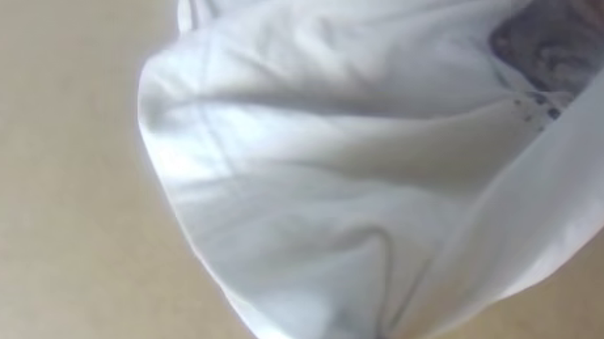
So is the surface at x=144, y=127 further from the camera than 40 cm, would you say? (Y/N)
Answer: N
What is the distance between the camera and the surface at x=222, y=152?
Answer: 18.5 cm
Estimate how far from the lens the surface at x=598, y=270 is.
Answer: 19.9 cm
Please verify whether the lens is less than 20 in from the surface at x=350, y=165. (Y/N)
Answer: Y
